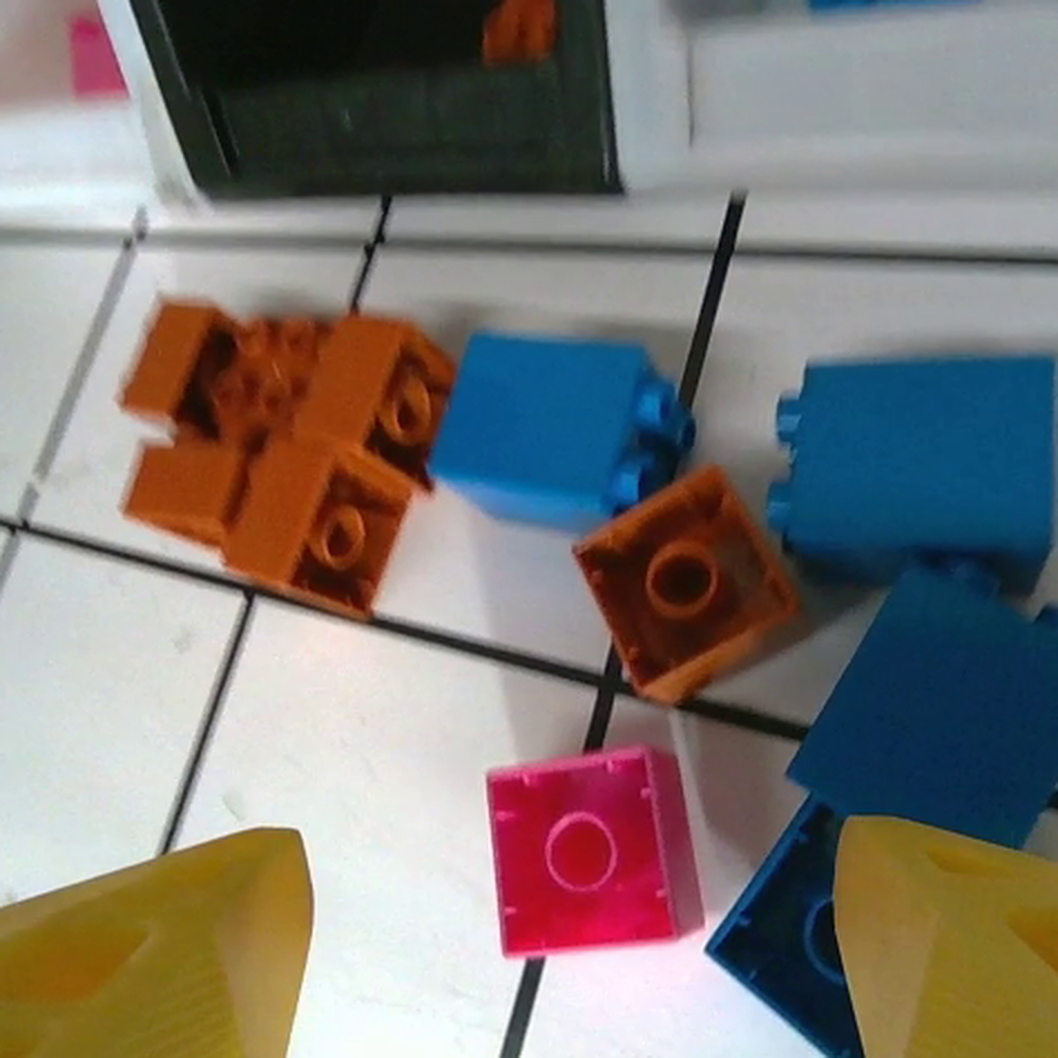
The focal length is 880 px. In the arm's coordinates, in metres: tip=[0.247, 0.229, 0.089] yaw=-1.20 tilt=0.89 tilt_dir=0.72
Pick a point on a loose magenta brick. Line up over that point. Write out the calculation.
Loose magenta brick: pixel (594, 849)
Spot straight below the gripper: (735, 869)
Offset right in the picture ≈ -0.019 m
Offset up in the picture ≈ 0.004 m
Picture right, in the arm's axes = (cos(yaw), sin(yaw)) = (cos(-1.20), sin(-1.20)) = (0.362, -0.932)
Picture up, in the arm's axes = (-sin(yaw), cos(yaw)) = (0.932, 0.362)
Move = offset right * picture right + offset up * picture up = -0.019 * (0.362, -0.932) + 0.004 * (0.932, 0.362) = (-0.003, 0.019) m
Target = tip + move = (0.247, 0.229) + (-0.003, 0.019) = (0.244, 0.248) m
Length of the move = sqrt((-0.003)^2 + 0.019^2) = 0.019 m
Lined up already (within 0.02 m)? 0.019 < 0.02, so yes
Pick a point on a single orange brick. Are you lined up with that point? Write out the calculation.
Single orange brick: pixel (686, 581)
Spot straight below the gripper: (735, 869)
Offset right in the picture ≈ 0.000 m
Offset up in the picture ≈ 0.050 m
Picture right, in the arm's axes = (cos(yaw), sin(yaw)) = (cos(-1.20), sin(-1.20)) = (0.362, -0.932)
Picture up, in the arm's axes = (-sin(yaw), cos(yaw)) = (0.932, 0.362)
Move = offset right * picture right + offset up * picture up = 0.000 * (0.362, -0.932) + 0.050 * (0.932, 0.362) = (0.047, 0.018) m
Target = tip + move = (0.247, 0.229) + (0.047, 0.018) = (0.294, 0.247) m
Length of the move = sqrt(0.047^2 + 0.018^2) = 0.050 m
Lined up (within 0.02 m)? 0.050 >= 0.02, so no
